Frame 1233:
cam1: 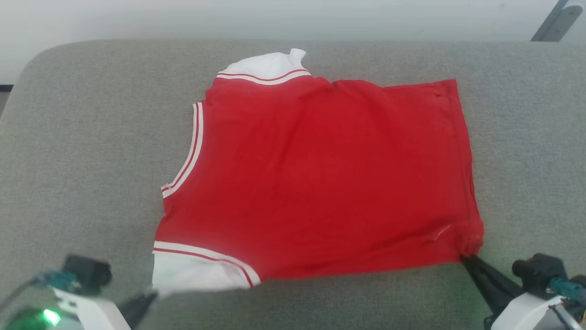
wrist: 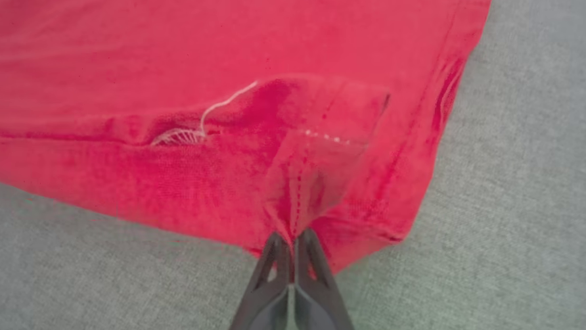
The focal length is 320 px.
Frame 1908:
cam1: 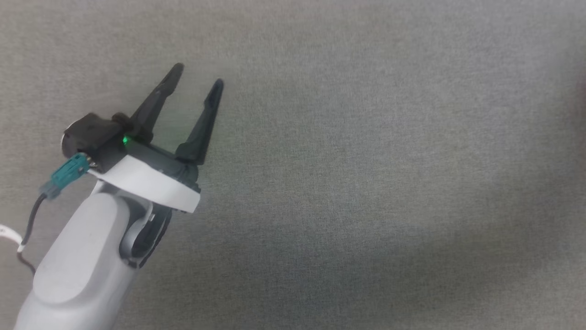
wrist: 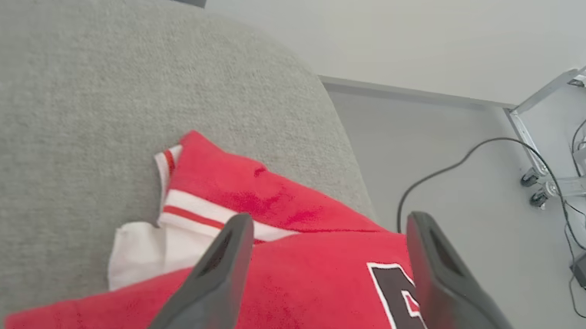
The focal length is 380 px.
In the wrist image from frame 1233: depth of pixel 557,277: 0.126 meters
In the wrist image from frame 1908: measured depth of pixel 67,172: 0.198 meters
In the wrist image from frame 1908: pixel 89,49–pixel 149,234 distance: 0.136 meters
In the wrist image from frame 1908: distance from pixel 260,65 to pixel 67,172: 0.171 meters
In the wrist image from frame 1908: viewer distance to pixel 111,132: 0.221 meters
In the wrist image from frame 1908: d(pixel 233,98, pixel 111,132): 0.090 meters
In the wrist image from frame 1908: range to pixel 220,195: 0.204 meters
